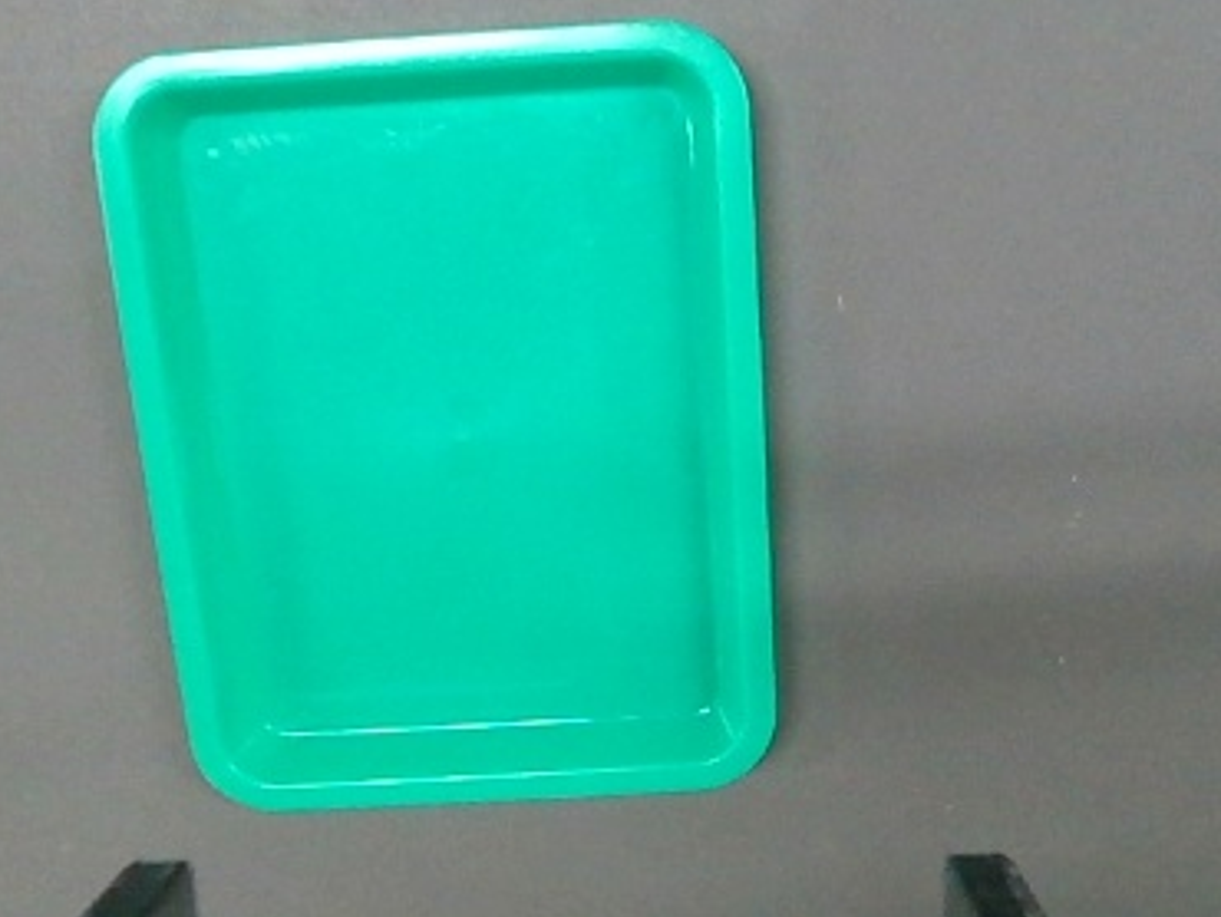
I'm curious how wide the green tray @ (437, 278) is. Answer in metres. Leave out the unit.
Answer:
0.261
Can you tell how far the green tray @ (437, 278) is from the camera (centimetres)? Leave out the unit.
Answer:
55.0
